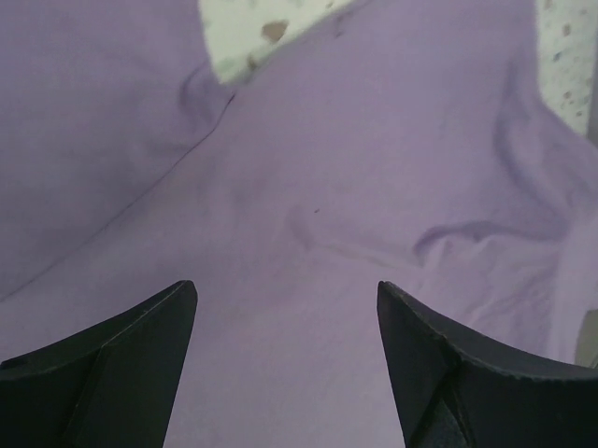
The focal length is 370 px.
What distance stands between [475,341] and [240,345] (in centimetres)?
19.9

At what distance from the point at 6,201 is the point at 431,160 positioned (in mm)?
322

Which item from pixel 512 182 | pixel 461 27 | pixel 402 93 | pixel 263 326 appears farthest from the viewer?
pixel 512 182

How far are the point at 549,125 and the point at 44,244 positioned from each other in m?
0.557

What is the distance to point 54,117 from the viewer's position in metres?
0.167

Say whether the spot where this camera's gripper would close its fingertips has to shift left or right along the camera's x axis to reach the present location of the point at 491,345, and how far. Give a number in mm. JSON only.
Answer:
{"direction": "right", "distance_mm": 51}

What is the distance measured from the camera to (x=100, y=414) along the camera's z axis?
3.02 inches

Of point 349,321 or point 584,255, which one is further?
point 584,255

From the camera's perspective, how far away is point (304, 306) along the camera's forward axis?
28.6cm

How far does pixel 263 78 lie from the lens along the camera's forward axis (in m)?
0.227

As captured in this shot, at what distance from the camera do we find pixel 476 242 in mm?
437

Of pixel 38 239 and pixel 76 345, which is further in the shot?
pixel 38 239

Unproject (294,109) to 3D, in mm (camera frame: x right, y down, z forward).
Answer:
(-7, -79, 246)

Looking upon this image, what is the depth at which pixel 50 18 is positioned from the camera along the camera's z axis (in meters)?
0.160

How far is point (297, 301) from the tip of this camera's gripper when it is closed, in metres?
0.136

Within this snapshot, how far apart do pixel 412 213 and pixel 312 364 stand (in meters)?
0.167

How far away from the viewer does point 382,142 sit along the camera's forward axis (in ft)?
0.999

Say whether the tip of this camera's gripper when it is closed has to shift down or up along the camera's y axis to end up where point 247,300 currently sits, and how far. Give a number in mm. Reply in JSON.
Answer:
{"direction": "down", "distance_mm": 26}

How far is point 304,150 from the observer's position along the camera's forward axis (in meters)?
0.257

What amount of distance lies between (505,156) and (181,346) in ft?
1.459

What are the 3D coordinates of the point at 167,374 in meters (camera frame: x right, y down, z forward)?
(-0.044, 0.047, 0.116)

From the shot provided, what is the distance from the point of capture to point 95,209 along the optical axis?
18.5 cm

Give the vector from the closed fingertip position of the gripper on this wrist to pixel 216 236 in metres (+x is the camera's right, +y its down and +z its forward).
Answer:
(-0.048, -0.018, 0.080)

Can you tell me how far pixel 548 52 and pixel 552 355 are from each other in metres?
0.399

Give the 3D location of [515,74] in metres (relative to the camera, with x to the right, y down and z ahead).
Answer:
(0.246, -0.179, 0.422)

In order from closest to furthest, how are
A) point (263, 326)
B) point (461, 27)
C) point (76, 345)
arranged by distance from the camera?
point (76, 345), point (263, 326), point (461, 27)

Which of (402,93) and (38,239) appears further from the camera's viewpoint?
(402,93)
